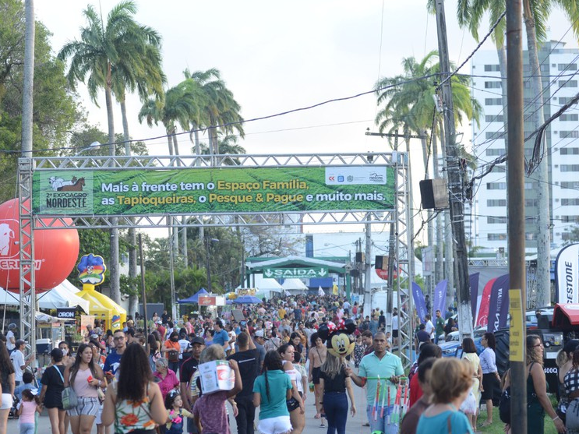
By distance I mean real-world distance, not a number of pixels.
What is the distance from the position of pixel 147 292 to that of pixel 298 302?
19141 mm

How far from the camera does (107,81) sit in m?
43.9

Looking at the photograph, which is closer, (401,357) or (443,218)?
(401,357)

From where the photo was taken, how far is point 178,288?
5811cm

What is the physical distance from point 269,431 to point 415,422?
4.33 meters

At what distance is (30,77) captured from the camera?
1083 inches

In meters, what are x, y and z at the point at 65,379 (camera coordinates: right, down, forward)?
(-3.42, 2.47, 13.40)

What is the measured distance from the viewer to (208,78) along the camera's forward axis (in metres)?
73.4

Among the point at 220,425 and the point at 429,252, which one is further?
the point at 429,252

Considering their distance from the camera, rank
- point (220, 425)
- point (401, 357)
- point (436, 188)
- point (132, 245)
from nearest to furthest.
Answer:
point (220, 425), point (436, 188), point (401, 357), point (132, 245)

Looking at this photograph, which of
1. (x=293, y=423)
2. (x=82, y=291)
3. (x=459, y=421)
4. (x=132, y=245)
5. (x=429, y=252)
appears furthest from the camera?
(x=429, y=252)

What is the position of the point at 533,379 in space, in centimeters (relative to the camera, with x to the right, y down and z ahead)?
(258, 172, 946)

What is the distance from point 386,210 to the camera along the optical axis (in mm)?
22411

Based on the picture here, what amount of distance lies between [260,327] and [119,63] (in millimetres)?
18072

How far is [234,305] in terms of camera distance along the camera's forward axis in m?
60.2

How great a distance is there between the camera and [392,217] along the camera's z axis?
22.8m

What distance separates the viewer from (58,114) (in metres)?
42.7

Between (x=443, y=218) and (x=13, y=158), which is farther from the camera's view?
(x=443, y=218)

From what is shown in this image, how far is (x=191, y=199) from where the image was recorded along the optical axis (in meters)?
22.4

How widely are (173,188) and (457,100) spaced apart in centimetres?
2620

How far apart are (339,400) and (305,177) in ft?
36.4

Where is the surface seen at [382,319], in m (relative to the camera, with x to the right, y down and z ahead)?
(4.01, 4.42, 38.55)

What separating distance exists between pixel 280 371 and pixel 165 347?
1010cm
